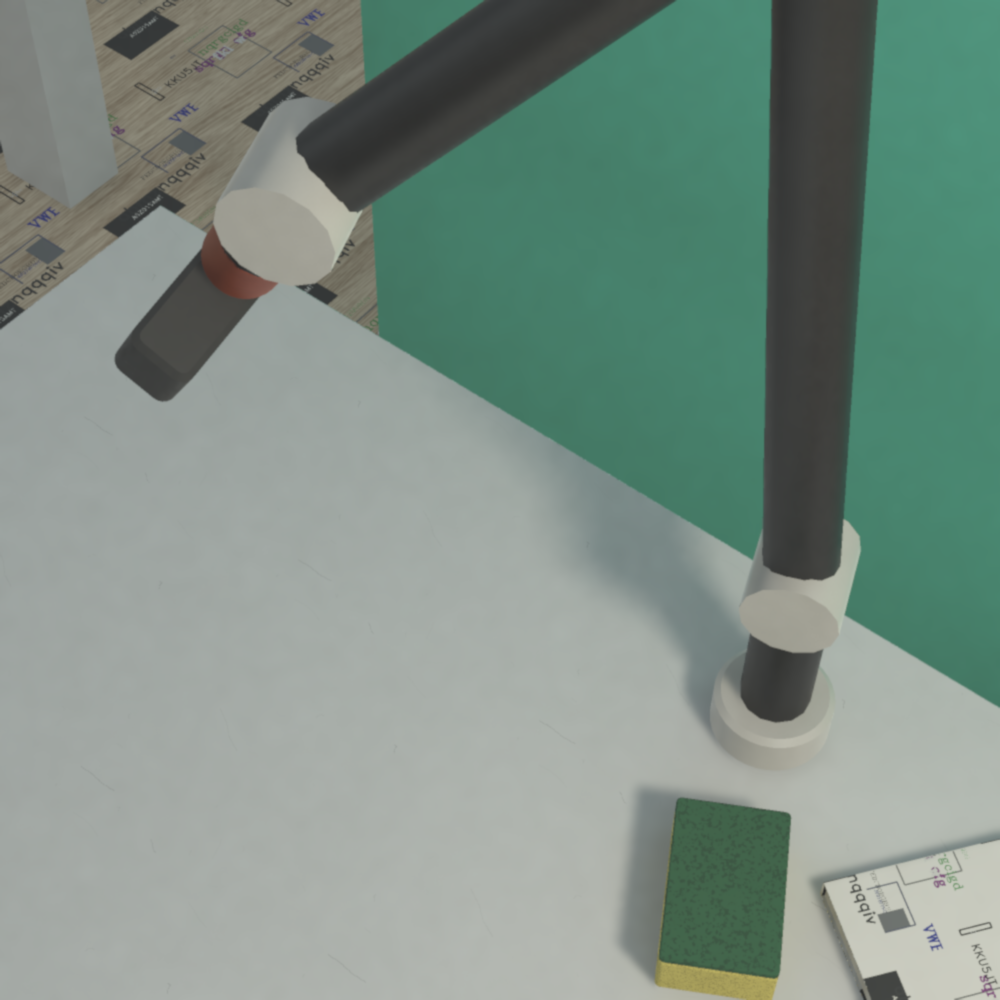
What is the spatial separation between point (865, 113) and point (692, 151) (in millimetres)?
652

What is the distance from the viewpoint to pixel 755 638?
1173mm

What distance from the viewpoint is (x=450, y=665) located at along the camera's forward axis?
1284 millimetres

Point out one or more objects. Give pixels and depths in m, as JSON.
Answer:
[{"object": "sponge", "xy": [724, 900], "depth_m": 1.139}]

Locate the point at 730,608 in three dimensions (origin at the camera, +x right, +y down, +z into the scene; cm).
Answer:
(15.4, 7.2, 131.4)

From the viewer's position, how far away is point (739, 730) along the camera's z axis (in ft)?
3.994

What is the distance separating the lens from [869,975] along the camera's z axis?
1.136 meters

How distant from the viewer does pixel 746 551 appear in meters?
1.803

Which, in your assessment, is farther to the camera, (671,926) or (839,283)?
(671,926)

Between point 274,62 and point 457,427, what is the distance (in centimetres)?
133.8

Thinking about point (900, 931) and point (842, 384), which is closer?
point (842, 384)

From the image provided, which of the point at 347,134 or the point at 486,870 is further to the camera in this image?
the point at 486,870

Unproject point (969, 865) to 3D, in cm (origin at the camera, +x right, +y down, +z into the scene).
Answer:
(28.1, 21.9, 118.1)

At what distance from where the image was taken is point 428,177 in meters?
1.747

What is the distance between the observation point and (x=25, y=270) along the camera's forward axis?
93.22 inches

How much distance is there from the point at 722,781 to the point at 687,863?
0.303 feet

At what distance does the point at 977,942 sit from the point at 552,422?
82.7cm

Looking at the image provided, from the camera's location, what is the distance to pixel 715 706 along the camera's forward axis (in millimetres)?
1232
